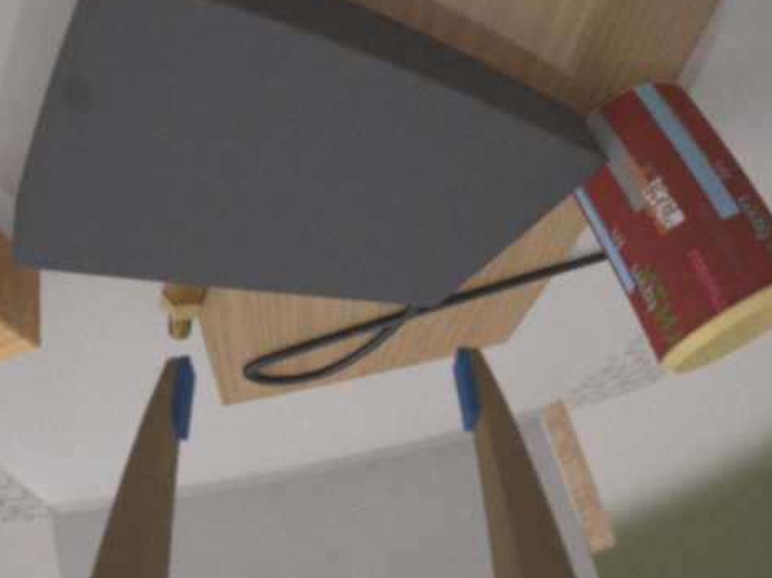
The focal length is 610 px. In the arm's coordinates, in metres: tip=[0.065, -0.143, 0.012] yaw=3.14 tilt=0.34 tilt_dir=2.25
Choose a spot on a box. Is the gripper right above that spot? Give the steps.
Box: pixel (278, 137)
Going straight down, the gripper lands at: (268, 155)
Error right in the picture ≈ 0.004 m
Error up in the picture ≈ 0.007 m
Picture right, in the arm's axes = (cos(yaw), sin(yaw)) = (cos(3.14), sin(3.14)) = (-1.000, 0.002)
Picture up, in the arm's axes = (-sin(yaw), cos(yaw)) = (-0.002, -1.000)
Move = error right × picture right + error up × picture up = 0.004 × (-1.000, 0.002) + 0.007 × (-0.002, -1.000) = (-0.004, -0.007) m
Target = tip + move = (0.065, -0.143) + (-0.004, -0.007) = (0.061, -0.150) m
Distance to move = √((-0.004)² + (-0.007)²) = 0.008 m
Lined up (within 0.02 m)? 0.008 < 0.02, so yes
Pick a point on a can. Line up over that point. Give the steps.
Can: pixel (685, 228)
Going straight down, the gripper lands at: (268, 155)
Error right in the picture ≈ 0.144 m
Error up in the picture ≈ -0.030 m
Picture right, in the arm's axes = (cos(yaw), sin(yaw)) = (cos(3.14), sin(3.14)) = (-1.000, 0.002)
Picture up, in the arm's axes = (-sin(yaw), cos(yaw)) = (-0.002, -1.000)
Move = error right × picture right + error up × picture up = 0.144 × (-1.000, 0.002) + (-0.030) × (-0.002, -1.000) = (-0.144, 0.030) m
Target = tip + move = (0.065, -0.143) + (-0.144, 0.030) = (-0.079, -0.113) m
Distance to move = √((-0.144)² + 0.030²) = 0.147 m
Lined up before moving (within 0.02 m)? 0.147 ≥ 0.02, so no
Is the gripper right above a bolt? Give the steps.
Bolt: pixel (182, 307)
Going straight down, the gripper lands at: (268, 155)
Error right in the picture ≈ -0.045 m
Error up in the picture ≈ -0.096 m
Picture right, in the arm's axes = (cos(yaw), sin(yaw)) = (cos(3.14), sin(3.14)) = (-1.000, 0.002)
Picture up, in the arm's axes = (-sin(yaw), cos(yaw)) = (-0.002, -1.000)
Move = error right × picture right + error up × picture up = -0.045 × (-1.000, 0.002) + (-0.096) × (-0.002, -1.000) = (0.045, 0.096) m
Target = tip + move = (0.065, -0.143) + (0.045, 0.096) = (0.110, -0.047) m
Distance to move = √(0.045² + 0.096²) = 0.106 m
Lined up (within 0.02 m)? 0.106 ≥ 0.02, so no
